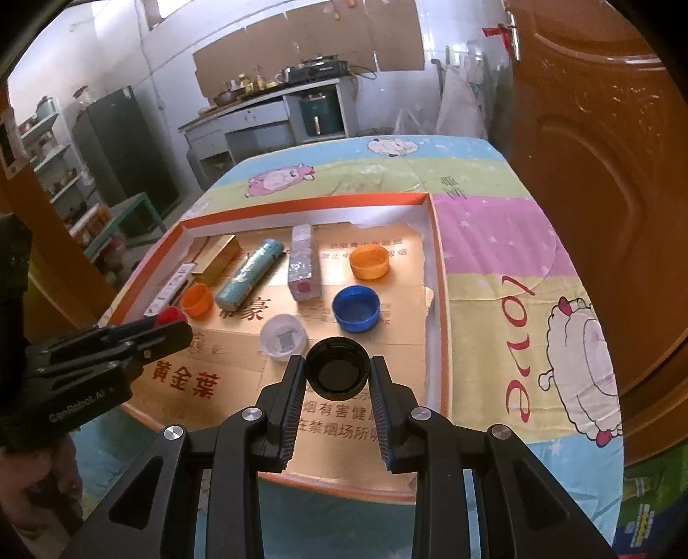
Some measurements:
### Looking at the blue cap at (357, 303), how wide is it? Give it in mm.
Approximately 30 mm

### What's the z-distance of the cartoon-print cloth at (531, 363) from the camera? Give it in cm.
Approximately 13.4 cm

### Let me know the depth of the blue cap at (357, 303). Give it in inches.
Approximately 6.9 in

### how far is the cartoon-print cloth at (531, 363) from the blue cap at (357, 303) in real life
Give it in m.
Approximately 0.125 m

